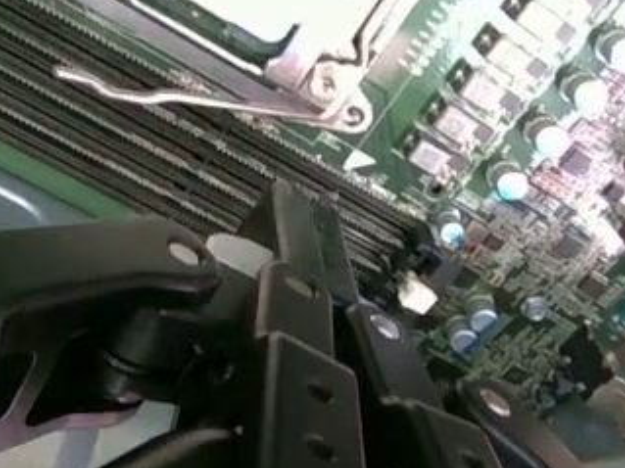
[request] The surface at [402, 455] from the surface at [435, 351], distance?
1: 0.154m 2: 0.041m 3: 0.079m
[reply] 1: 0.154m
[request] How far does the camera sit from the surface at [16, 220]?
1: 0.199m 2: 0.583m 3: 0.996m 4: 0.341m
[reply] 1: 0.199m
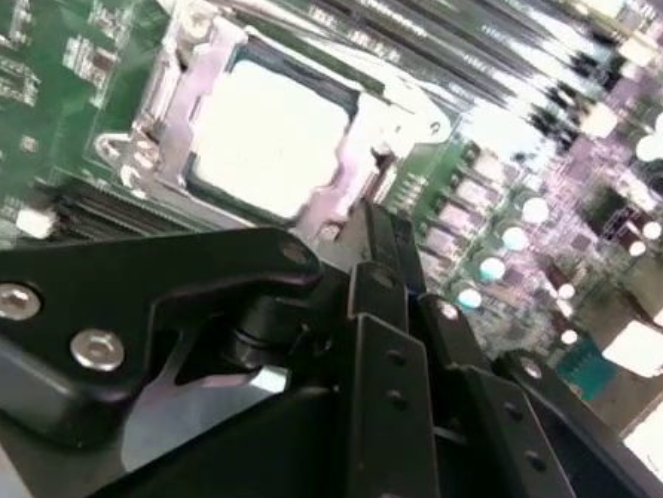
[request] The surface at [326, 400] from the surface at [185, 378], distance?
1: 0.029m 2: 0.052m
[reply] 1: 0.029m
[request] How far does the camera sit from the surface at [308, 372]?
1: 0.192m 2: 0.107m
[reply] 2: 0.107m
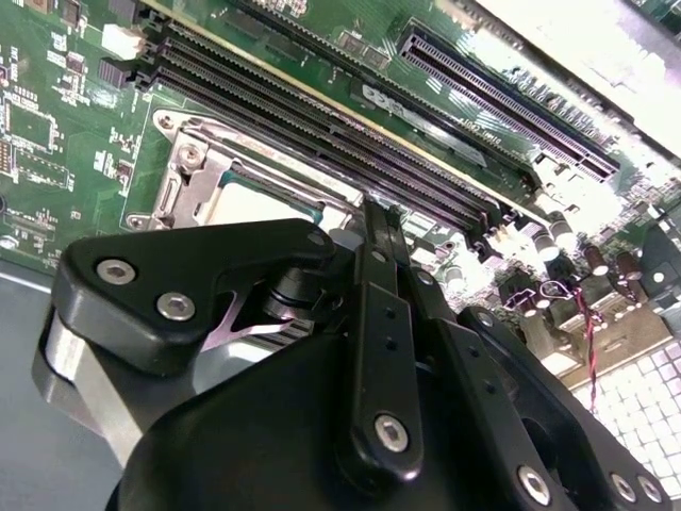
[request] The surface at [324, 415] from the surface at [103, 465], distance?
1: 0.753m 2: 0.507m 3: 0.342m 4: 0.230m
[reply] 3: 0.342m
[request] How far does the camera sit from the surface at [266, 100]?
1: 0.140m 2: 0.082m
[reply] 1: 0.140m
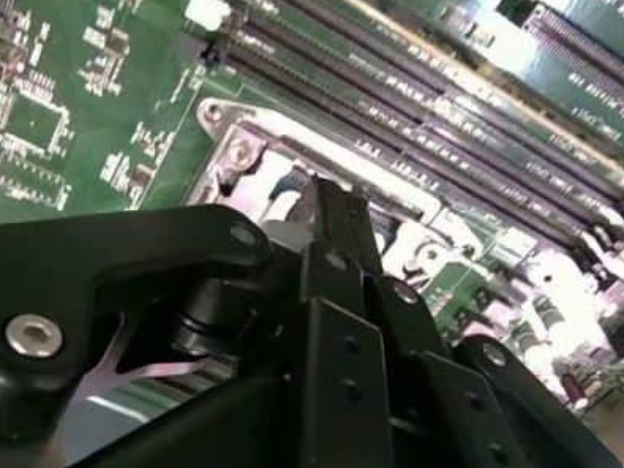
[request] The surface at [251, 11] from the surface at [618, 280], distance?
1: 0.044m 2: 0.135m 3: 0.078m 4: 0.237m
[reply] 2: 0.135m
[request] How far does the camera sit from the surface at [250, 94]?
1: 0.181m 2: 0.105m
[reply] 1: 0.181m
